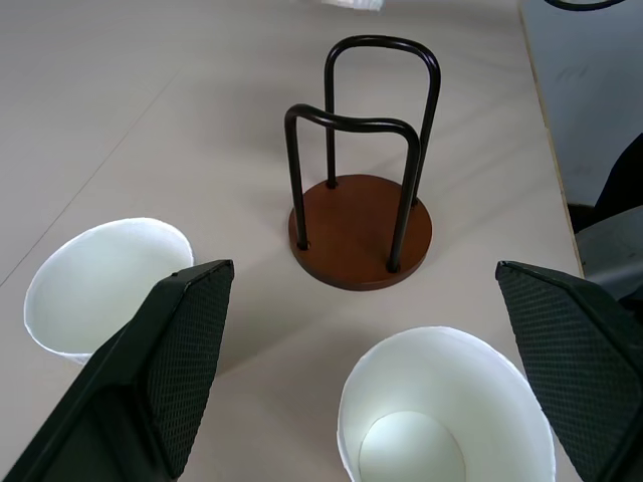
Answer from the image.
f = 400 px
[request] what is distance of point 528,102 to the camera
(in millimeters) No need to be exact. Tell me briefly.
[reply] Somewhere near 388 millimetres.
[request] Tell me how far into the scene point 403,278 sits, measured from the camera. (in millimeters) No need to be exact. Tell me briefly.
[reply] The depth is 269 millimetres.
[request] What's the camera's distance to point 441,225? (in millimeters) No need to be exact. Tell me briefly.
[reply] 299 millimetres, roughly.
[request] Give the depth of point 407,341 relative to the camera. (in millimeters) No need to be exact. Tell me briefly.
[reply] Somewhere near 159 millimetres.
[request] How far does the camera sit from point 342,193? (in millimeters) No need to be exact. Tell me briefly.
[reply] Its depth is about 308 millimetres.
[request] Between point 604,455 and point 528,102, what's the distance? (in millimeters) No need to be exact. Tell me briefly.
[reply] The distance is about 399 millimetres.
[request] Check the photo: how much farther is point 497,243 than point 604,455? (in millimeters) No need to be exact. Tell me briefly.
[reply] 222 millimetres, approximately.
